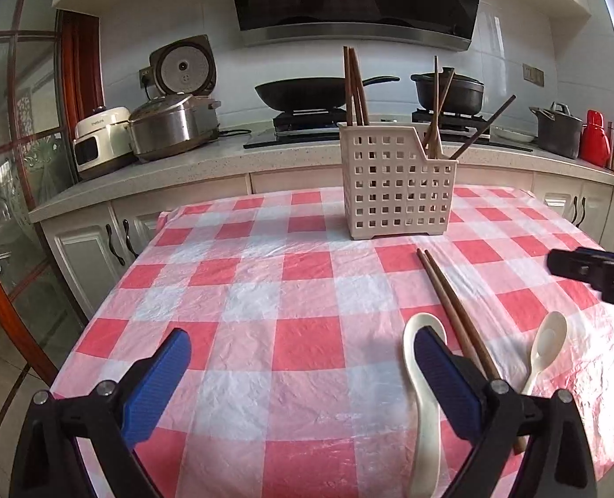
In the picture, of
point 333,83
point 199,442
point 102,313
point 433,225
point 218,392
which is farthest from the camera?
point 333,83

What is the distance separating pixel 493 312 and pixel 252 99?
1076 mm

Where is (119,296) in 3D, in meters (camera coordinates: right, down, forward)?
(-0.241, 0.060, 0.289)

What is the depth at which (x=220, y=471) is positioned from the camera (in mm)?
122

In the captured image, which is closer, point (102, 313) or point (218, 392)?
point (218, 392)

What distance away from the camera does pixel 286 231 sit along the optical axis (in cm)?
40.2

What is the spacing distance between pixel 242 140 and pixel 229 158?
26.4 centimetres

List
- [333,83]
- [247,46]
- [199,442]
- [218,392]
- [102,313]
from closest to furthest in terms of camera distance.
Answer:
[199,442] < [218,392] < [102,313] < [333,83] < [247,46]

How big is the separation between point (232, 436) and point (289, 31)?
1096 mm

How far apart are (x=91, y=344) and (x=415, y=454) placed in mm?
316

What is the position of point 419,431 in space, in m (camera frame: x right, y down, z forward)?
(0.073, 0.116, 0.135)

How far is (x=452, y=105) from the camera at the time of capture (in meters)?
0.649

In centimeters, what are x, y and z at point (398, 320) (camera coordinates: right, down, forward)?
(8.2, 6.3, 22.9)

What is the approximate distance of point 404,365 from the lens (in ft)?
0.610

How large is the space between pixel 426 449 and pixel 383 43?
122.0 cm

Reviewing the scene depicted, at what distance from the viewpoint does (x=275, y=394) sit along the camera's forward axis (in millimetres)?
176

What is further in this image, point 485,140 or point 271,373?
point 485,140

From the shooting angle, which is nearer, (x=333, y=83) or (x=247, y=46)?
(x=333, y=83)

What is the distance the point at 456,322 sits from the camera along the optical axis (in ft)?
0.685

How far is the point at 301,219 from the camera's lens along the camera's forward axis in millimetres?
434

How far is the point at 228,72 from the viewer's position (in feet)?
2.946

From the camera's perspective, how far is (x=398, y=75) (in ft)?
2.994

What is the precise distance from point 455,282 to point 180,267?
33.8 cm
